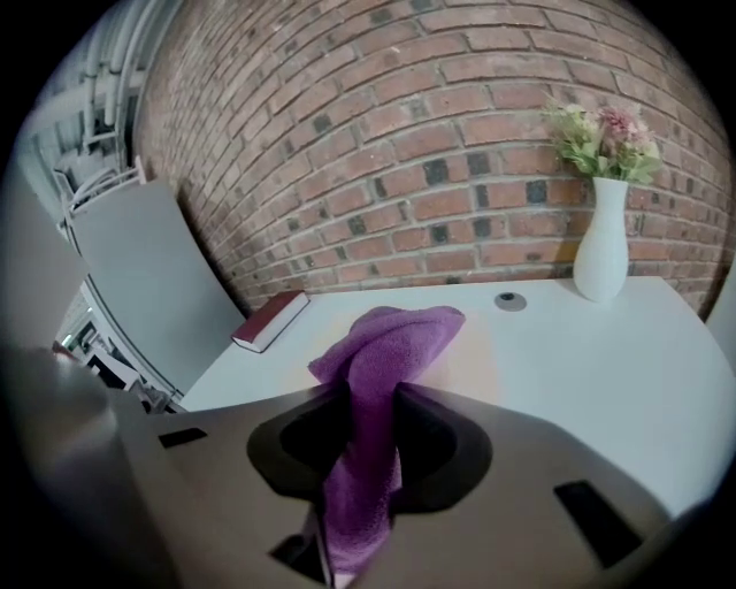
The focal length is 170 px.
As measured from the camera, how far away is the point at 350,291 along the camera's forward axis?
50.7 cm

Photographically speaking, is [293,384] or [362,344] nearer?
[362,344]

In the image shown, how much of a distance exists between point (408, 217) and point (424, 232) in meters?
0.046

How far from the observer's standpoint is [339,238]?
1.404 feet

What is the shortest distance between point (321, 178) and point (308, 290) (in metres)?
0.367

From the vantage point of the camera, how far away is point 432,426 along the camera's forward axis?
0.208ft

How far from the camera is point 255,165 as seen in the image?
369 mm

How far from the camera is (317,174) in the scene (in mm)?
343

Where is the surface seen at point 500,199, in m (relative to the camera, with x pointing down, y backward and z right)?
(-0.180, -0.251, 0.242)

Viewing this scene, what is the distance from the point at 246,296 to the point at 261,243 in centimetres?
43.8

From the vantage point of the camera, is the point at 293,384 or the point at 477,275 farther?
the point at 477,275

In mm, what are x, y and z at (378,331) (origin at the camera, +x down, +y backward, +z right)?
(22, -106, 6)

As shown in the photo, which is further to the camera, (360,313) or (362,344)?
(360,313)

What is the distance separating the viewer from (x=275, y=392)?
0.916 feet

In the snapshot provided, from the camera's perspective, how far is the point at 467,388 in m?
0.189

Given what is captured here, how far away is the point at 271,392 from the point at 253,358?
0.525 feet

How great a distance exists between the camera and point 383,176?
1.003ft

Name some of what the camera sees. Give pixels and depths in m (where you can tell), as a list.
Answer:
- cloth (374, 427): 0.090 m
- brick wall (380, 128)
